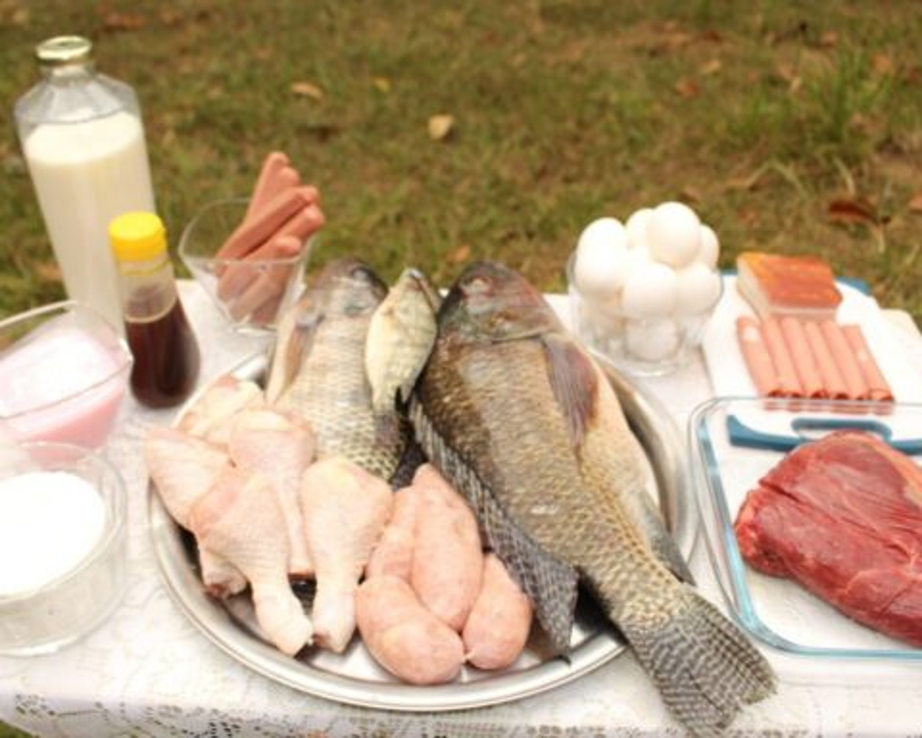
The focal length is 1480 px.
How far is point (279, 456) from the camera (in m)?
0.993
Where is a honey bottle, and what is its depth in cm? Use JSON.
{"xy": [152, 312], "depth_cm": 109.4}
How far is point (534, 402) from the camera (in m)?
1.035
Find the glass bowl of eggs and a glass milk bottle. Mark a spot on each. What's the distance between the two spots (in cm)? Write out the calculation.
Glass bowl of eggs: at (644, 287), depth ≈ 113.2 cm
Glass milk bottle: at (85, 164), depth ≈ 116.1 cm
Difference across the image ≈ 44.7 cm
Depth difference = 116.1 - 113.2 = 2.9 cm
Straight-line distance = √(difference across the image² + depth difference²) = √(44.7² + 2.9²) = 44.8 cm
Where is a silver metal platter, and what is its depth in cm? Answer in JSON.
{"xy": [360, 664], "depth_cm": 92.1}
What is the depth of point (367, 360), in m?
1.073
